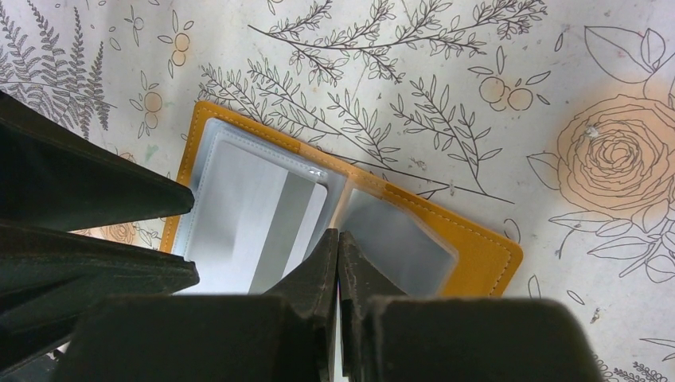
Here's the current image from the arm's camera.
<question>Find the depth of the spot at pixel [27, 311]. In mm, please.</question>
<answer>Depth: 108 mm.</answer>
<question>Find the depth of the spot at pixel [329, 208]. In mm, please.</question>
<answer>Roughly 152 mm.</answer>
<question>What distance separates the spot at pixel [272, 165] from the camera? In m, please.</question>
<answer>Close to 0.158 m.</answer>
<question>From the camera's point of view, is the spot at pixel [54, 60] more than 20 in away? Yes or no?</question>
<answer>no</answer>
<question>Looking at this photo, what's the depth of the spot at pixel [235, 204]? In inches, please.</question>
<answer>The spot at pixel [235, 204] sits about 6.4 in away.</answer>
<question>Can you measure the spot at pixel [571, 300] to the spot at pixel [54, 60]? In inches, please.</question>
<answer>11.8 in or so.</answer>
